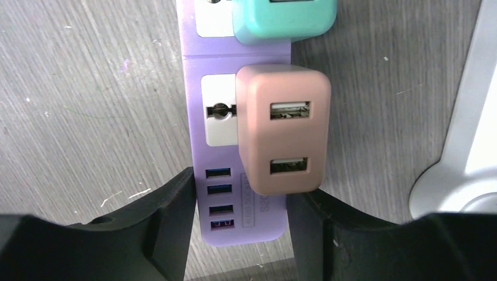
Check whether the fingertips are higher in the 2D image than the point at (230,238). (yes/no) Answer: yes
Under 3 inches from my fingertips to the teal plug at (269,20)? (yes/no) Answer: no
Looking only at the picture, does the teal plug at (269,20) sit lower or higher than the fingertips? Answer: higher
